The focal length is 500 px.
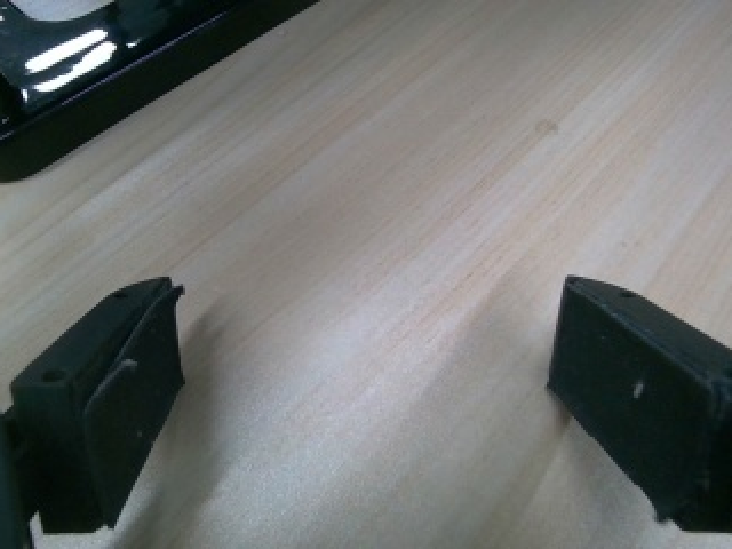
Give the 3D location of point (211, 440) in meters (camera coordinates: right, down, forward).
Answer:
(-0.031, 0.033, 0.096)

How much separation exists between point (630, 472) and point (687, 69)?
0.463ft

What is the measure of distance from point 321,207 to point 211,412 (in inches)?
2.22

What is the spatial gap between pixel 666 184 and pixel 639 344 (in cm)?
8.8

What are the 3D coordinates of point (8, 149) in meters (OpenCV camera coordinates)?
(-0.088, -0.031, 0.113)

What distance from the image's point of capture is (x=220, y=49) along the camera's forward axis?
0.476ft

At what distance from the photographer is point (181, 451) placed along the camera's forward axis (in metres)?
0.09

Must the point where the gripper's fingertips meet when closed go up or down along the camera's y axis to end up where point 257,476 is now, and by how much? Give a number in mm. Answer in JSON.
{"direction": "down", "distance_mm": 31}

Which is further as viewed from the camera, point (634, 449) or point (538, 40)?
point (538, 40)

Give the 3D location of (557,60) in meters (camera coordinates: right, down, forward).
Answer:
(0.059, -0.067, 0.160)

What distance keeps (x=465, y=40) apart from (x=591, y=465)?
0.13 metres

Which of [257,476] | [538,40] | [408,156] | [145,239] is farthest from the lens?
[538,40]

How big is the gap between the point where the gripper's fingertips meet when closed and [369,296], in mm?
3

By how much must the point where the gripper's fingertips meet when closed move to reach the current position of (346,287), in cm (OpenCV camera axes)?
(-0.3, -0.5, 0.2)

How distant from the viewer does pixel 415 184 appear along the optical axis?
0.433 feet

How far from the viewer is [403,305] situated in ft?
0.38

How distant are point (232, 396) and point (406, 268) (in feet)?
0.16

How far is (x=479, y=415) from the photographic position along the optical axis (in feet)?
0.34

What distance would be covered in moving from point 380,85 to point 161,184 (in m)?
0.07

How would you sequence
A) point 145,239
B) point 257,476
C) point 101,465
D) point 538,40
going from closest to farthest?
point 101,465 < point 257,476 < point 145,239 < point 538,40

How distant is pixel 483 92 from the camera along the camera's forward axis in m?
0.15

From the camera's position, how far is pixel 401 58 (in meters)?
0.15

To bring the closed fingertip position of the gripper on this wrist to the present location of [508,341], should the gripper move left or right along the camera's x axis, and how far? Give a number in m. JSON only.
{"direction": "right", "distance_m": 0.033}

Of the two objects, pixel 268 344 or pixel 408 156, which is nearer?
pixel 268 344

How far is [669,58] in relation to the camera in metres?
0.17

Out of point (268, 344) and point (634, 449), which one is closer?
point (634, 449)

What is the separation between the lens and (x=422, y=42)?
15.9 centimetres
